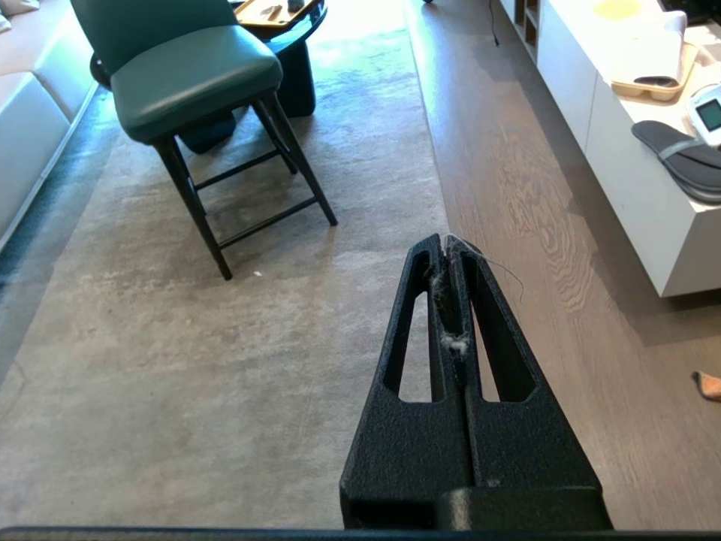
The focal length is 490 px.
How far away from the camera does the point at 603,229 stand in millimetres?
1437

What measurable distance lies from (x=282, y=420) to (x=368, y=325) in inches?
13.73

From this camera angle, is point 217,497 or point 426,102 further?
point 426,102

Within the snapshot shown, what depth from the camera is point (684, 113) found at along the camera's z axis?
42.59 inches

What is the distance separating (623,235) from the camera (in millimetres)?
1407

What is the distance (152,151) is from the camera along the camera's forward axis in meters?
2.290

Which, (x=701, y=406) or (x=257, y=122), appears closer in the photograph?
(x=701, y=406)

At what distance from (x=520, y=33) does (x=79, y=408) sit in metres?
2.306

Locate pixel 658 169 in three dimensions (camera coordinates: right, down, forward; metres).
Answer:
(0.675, -0.229, 1.041)

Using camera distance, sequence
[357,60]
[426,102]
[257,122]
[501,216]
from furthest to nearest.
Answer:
[357,60] → [257,122] → [426,102] → [501,216]

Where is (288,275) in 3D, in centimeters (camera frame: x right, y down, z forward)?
(-23.3, 1.9, 160.3)

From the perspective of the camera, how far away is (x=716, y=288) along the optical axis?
110.4cm

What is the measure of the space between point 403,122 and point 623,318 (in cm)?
120.4

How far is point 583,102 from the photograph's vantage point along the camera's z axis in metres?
1.456

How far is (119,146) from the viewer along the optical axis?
2392mm

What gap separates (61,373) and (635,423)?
64.36 inches

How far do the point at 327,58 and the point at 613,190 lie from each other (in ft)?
5.671

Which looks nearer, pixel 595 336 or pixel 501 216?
pixel 595 336

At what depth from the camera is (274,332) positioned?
4.817 ft

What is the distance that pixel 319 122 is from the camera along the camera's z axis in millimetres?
2156

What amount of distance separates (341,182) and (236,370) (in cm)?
80.9

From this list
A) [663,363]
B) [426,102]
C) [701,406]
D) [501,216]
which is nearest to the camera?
[701,406]

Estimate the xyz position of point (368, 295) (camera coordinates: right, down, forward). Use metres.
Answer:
(0.025, 0.080, 1.475)
